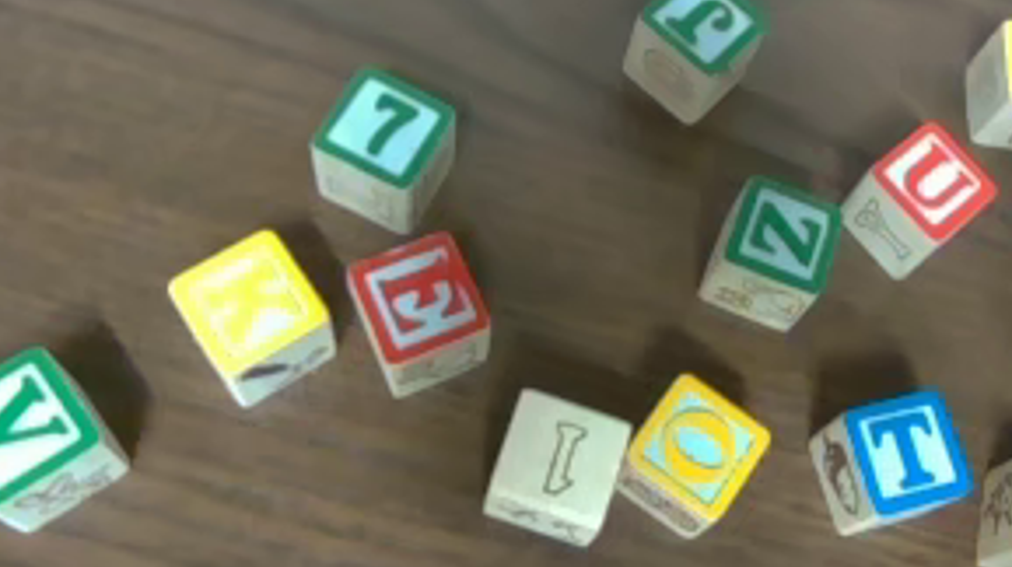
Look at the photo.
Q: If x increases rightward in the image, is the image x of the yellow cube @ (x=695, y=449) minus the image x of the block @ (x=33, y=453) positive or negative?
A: positive
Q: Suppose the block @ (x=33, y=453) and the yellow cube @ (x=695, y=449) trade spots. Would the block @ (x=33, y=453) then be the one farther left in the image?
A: no
